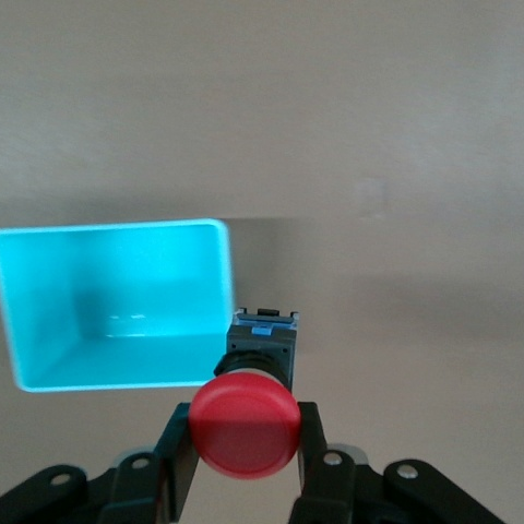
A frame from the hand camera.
Q: How wide is the red button, for grasping purposes?
A: 0.036 m
